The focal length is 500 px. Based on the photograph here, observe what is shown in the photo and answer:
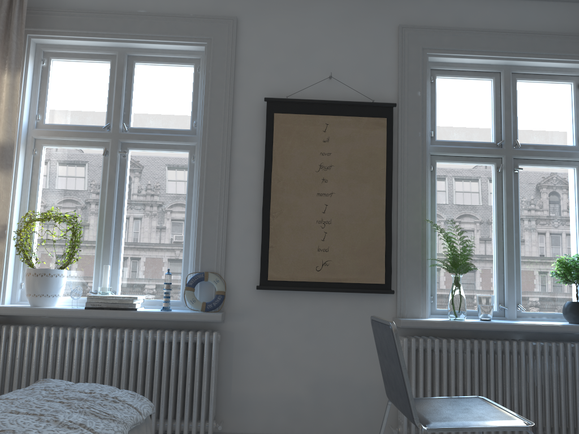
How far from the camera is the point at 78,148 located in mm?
3083

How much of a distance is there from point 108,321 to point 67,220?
68 centimetres

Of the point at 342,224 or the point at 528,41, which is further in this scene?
the point at 528,41

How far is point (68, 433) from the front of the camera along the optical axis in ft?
3.50

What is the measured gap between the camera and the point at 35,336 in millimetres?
2682

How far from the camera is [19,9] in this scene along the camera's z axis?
9.24ft

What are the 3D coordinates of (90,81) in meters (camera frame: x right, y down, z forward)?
(-1.25, -0.90, 3.13)

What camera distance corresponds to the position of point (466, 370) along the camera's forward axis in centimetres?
274

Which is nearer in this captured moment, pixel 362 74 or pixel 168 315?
pixel 168 315

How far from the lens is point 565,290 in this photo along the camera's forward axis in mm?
3071

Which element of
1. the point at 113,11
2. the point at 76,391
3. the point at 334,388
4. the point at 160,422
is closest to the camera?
the point at 76,391

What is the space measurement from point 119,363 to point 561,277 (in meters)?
2.54

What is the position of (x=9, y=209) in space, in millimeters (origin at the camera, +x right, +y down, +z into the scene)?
(-1613, -97, 2886)

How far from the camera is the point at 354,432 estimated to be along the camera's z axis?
2816mm

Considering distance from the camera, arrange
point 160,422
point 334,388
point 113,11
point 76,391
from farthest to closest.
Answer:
point 113,11 → point 334,388 → point 160,422 → point 76,391

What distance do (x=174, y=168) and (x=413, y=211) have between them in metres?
1.47

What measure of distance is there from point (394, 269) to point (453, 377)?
2.19ft

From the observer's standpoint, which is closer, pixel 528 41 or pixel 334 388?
pixel 334 388

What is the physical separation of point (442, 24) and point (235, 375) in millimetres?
2463

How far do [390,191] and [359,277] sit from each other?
537 millimetres

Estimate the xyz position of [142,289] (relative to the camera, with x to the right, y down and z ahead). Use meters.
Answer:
(-0.88, 0.38, 2.99)

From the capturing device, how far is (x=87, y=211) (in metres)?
3.04

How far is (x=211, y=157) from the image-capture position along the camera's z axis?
2.96 m
